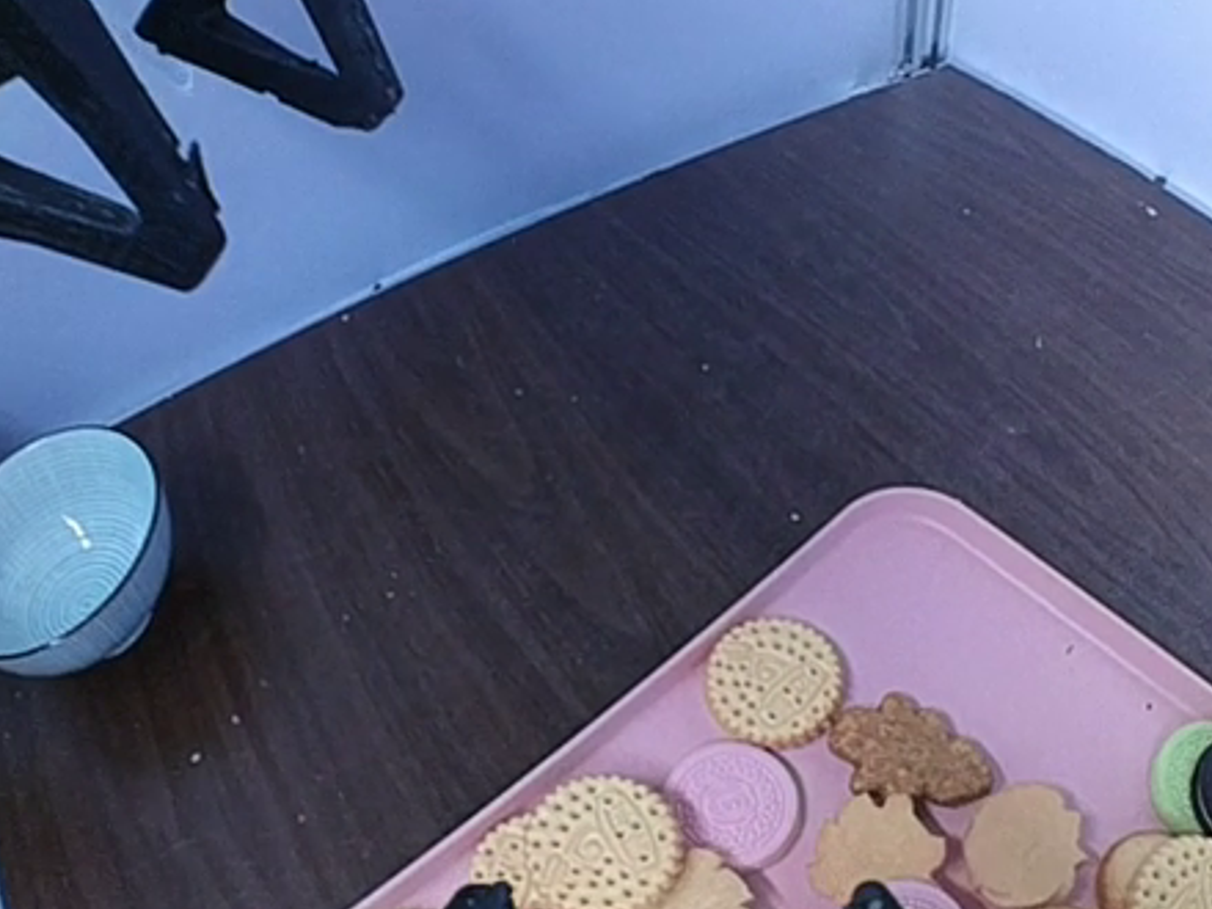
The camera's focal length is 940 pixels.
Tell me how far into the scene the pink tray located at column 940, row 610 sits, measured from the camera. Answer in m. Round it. 0.33
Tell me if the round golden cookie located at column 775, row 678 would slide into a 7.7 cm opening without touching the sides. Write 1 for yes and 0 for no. 1
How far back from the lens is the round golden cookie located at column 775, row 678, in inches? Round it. 12
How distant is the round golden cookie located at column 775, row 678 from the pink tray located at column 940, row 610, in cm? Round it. 7
